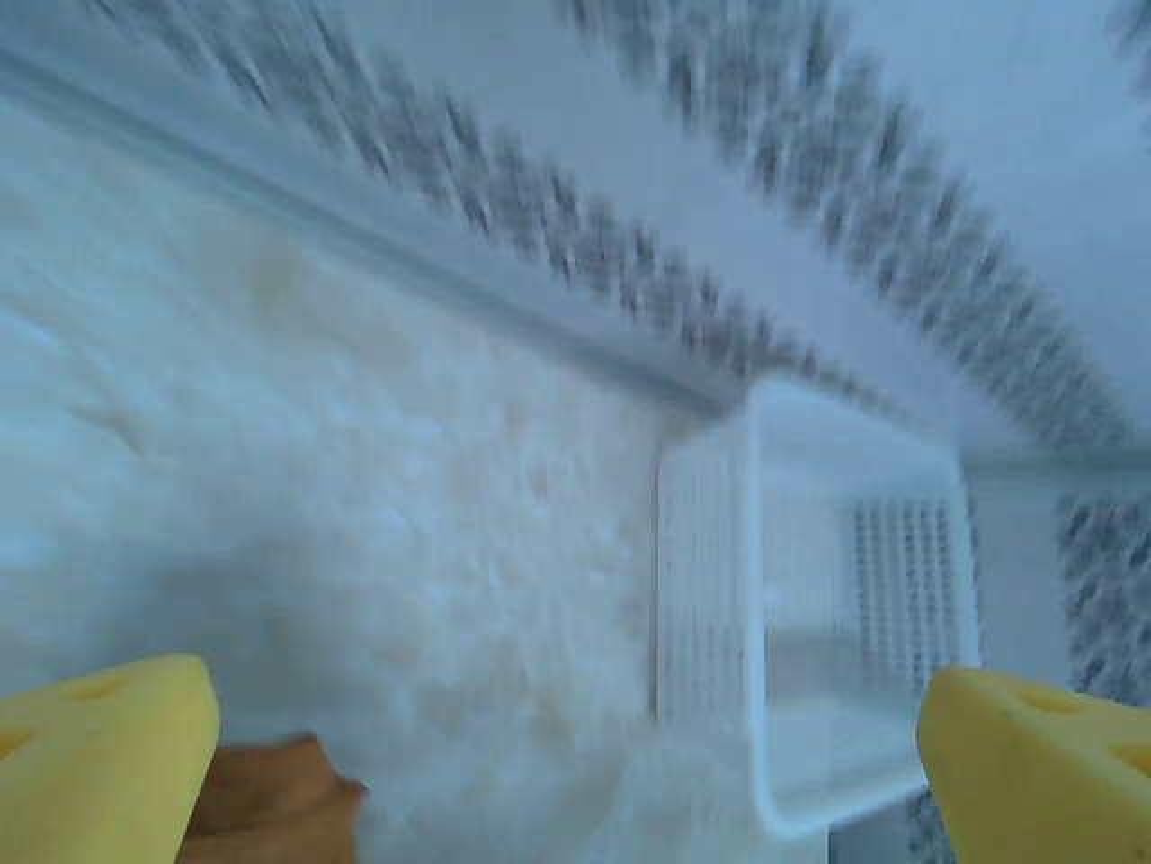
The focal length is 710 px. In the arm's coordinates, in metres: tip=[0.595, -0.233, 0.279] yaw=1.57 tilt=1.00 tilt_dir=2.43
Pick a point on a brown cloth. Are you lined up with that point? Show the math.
Brown cloth: at (274, 801)
Spot straight below the gripper: (98, 635)
Error right in the image ~ 0.029 m
Error up in the image ~ -0.044 m
Image right, in the arm's axes = (cos(yaw), sin(yaw)) = (cos(1.57), sin(1.57)) = (0.001, 1.000)
Image up, in the arm's axes = (-sin(yaw), cos(yaw)) = (-1.000, 0.001)
Move = error right * image right + error up * image up = 0.029 * (0.001, 1.000) + (-0.044) * (-1.000, 0.001) = (0.044, 0.029) m
Goal = tip + move = (0.595, -0.233) + (0.044, 0.029) = (0.639, -0.204) m
Distance to move = sqrt(0.044**2 + 0.029**2) = 0.053 m
Lined up (within 0.02 m)? 0.053 >= 0.02, so no
